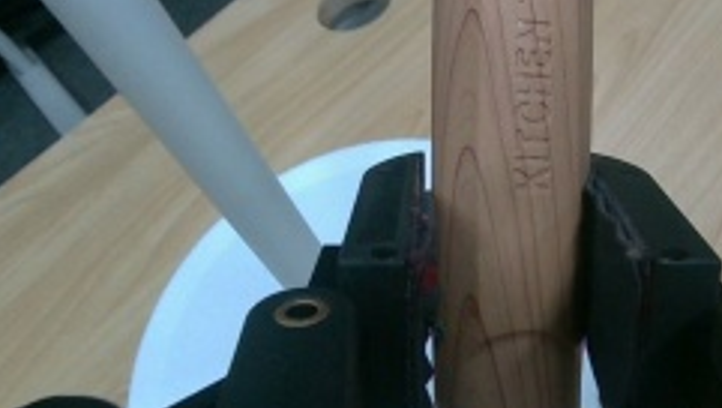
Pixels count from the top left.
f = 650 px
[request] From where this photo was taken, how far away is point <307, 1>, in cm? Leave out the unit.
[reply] 42.4
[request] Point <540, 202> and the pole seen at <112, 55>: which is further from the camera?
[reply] pole seen at <112, 55>
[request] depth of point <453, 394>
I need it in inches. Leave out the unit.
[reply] 3.7
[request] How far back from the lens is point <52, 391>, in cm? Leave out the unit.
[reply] 31.8
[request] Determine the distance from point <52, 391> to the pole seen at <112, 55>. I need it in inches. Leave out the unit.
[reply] 9.1
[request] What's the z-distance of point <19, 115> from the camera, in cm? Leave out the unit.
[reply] 143.1
